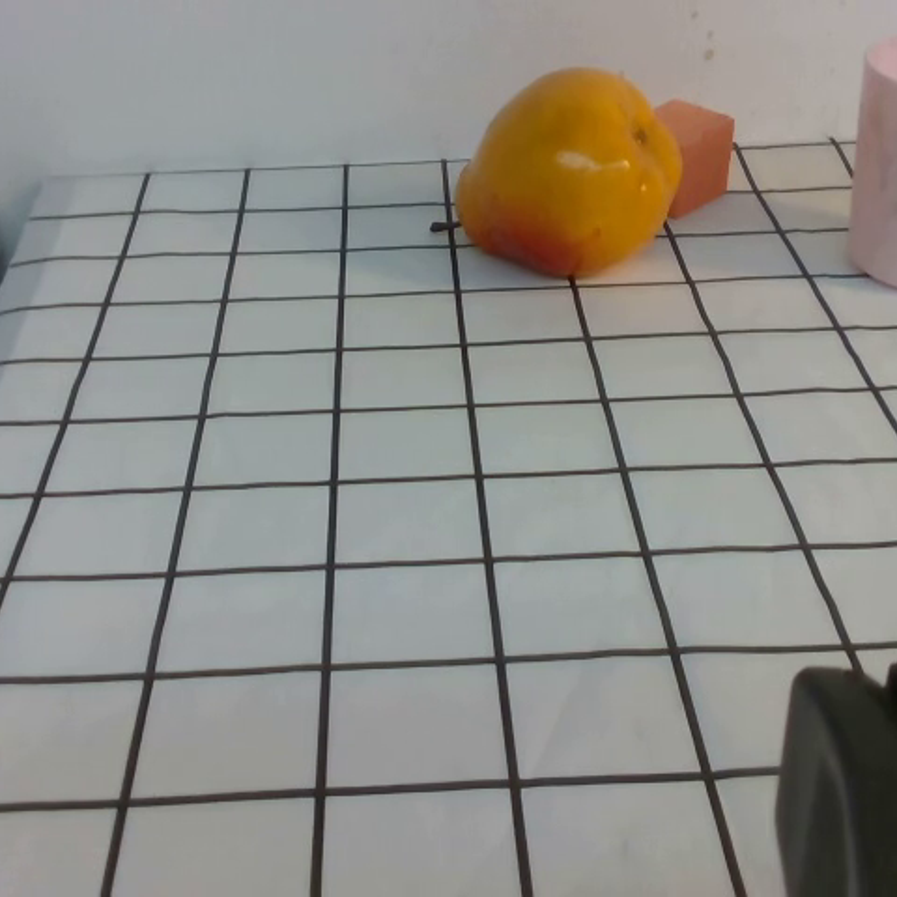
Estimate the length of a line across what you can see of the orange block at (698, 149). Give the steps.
Real span ≈ 4.5 cm
Opposite edges: (693, 105), (706, 203)
Apparent span = √((706 − 693)² + (203 − 105)²) = 99 px
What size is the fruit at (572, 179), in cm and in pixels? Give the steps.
Real span ≈ 8.3 cm
Opposite edges: (523, 265), (628, 84)
Apparent span = √((628 − 523)² + (265 − 84)²) = 209 px
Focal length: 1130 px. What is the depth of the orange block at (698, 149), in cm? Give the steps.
Distance = focal length × real span ÷ apparent span = 1130 × 4.5 ÷ 99 = 51.4 cm
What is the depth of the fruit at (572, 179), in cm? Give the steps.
Distance = focal length × real span ÷ apparent span = 1130 × 8.3 ÷ 209 = 44.9 cm
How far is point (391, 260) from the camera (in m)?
0.502
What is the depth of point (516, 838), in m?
0.281
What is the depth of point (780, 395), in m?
0.420
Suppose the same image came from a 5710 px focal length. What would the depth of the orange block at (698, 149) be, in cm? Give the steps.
Distance = focal length × real span ÷ apparent span = 5710 × 4.5 ÷ 99 = 259.5 cm
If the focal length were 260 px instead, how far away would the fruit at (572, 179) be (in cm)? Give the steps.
Distance = focal length × real span ÷ apparent span = 260 × 8.3 ÷ 209 = 10.3 cm
